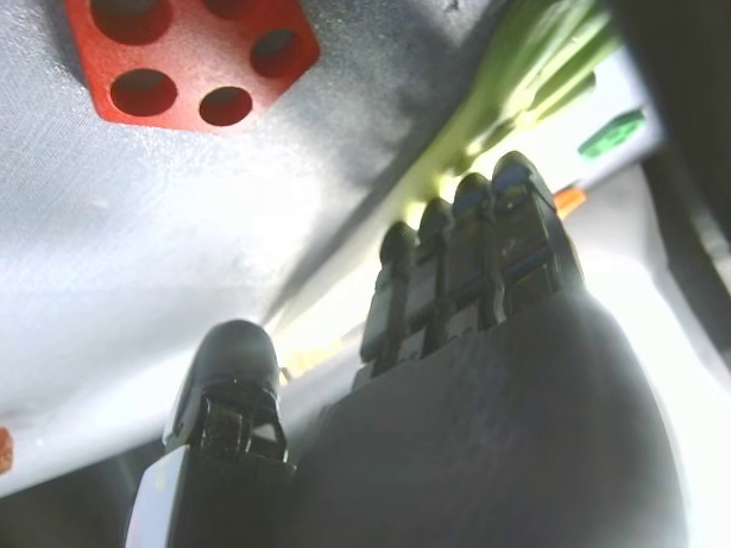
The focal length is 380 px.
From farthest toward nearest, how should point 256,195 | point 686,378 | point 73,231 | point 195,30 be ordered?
point 686,378 > point 256,195 > point 73,231 > point 195,30

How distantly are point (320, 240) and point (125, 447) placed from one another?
0.688 m

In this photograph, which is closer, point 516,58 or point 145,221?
point 516,58

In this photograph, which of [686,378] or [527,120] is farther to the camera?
[686,378]

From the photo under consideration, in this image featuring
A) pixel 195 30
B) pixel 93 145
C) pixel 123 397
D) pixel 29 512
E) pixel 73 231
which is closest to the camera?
pixel 195 30

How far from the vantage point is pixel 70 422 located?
1.167ft

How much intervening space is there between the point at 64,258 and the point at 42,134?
61 mm

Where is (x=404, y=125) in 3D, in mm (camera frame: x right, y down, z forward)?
(15, -58, 151)

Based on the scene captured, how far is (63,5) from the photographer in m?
0.070

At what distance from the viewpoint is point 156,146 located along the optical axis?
0.361ft

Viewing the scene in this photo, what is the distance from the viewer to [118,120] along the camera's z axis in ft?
0.290

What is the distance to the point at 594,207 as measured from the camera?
0.490 metres

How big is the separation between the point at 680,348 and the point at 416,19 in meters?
0.557

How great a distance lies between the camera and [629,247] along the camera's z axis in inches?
19.00

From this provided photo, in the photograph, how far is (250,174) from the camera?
140 mm

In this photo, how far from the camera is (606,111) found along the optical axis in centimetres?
24.1

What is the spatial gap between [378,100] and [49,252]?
120 mm

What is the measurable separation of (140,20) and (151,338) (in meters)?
0.217

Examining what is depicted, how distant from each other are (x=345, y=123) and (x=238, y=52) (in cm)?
5.3

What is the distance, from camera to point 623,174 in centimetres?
48.6

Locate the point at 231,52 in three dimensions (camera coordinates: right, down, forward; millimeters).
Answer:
(-29, -47, 85)

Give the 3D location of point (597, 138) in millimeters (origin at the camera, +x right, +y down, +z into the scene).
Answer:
(168, -98, 272)
